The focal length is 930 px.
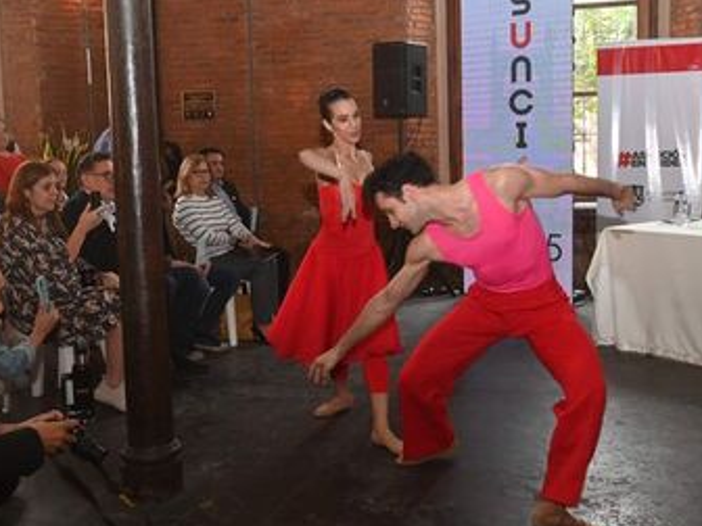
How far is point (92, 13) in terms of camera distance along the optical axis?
864 cm

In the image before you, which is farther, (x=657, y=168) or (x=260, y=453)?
(x=657, y=168)

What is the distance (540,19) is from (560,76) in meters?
0.42

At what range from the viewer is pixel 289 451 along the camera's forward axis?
157 inches

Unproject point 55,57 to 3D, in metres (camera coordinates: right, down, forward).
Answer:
(-2.65, -1.86, 8.49)

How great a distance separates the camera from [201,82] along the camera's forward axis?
859cm

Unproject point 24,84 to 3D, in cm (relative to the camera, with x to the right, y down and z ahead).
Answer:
(-293, -161, 851)

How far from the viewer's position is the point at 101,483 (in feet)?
12.2

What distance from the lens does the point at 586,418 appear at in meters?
2.90

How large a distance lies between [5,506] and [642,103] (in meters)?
5.13

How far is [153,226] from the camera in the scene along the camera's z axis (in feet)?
11.2

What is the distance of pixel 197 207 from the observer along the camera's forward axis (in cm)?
585

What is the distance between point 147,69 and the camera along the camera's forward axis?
11.0ft

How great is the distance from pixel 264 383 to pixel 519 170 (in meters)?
2.51

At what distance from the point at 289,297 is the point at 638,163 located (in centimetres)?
377

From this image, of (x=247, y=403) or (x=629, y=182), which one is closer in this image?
(x=247, y=403)

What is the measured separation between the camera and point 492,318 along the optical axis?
307 centimetres

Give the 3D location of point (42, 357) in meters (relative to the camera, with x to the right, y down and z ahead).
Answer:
(-1.59, 0.49, 4.93)

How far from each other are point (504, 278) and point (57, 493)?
1923mm

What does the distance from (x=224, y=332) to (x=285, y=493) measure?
2.80 metres

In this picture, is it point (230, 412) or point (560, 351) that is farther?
point (230, 412)

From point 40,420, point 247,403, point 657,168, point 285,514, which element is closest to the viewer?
point 40,420

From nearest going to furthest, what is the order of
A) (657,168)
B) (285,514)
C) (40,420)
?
(40,420), (285,514), (657,168)
